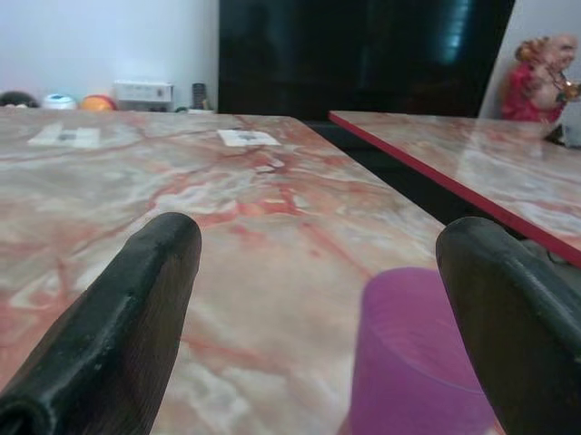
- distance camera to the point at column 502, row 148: 77cm
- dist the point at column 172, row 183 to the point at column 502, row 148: 68cm
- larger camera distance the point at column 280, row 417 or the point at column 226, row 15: the point at column 226, row 15
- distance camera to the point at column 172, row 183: 45cm
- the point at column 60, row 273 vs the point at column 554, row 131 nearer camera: the point at column 60, row 273
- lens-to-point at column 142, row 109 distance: 114cm
